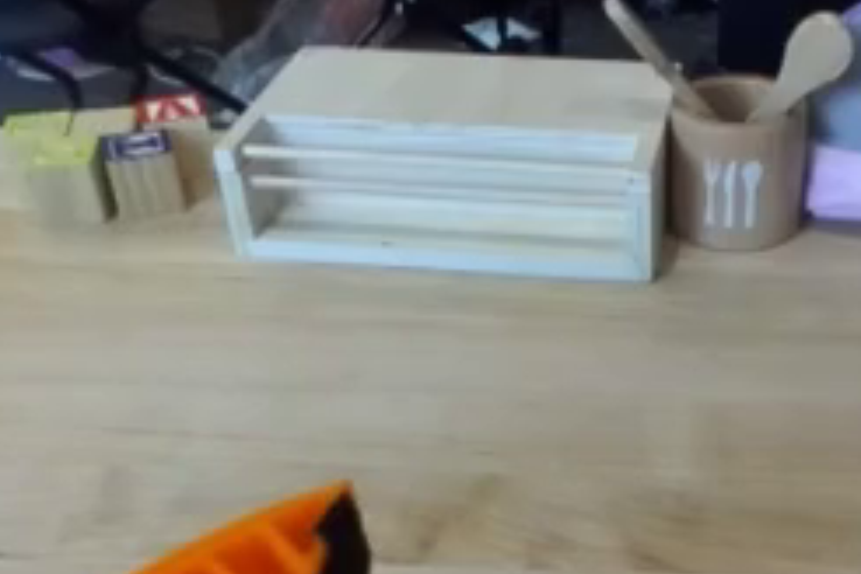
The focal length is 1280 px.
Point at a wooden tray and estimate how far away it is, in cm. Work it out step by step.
Position in the image: (439, 159)
Opposite edges: (219, 150), (666, 174)
Apparent span = √((666 − 219)² + (174 − 150)²) = 448 px
Actual span ≈ 19.0 cm
Distance = focal length × actual span ÷ apparent span = 1280 × 19.0 ÷ 448 = 54.3 cm
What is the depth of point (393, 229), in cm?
56.4
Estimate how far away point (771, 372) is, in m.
0.499
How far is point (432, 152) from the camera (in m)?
0.553
